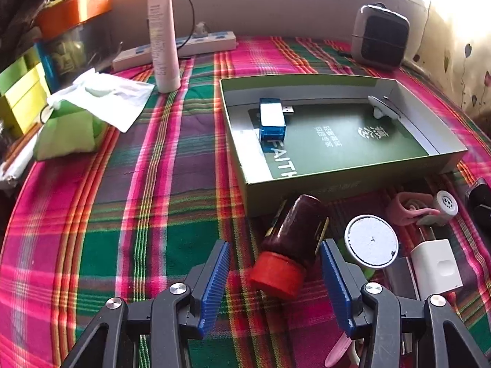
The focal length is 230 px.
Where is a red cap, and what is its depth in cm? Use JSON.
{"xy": [276, 273], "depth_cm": 10.5}
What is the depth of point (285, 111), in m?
0.222
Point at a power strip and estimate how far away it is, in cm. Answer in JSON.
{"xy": [186, 47], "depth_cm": 35.0}
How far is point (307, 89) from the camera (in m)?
0.243
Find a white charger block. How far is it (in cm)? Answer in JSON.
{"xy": [436, 267], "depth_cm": 11.4}
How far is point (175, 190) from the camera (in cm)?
16.3
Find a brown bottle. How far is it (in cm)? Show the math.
Pixel: (298, 230)
Endpoints: (266, 234), (315, 255)
Size in pixels = sqrt((315 - 266)**2 + (255 - 234)**2) = 53 px
True size ~ 2.9 cm
Depth = focal length * true size / size in pixels = 230 * 2.9 / 53 = 12.6 cm
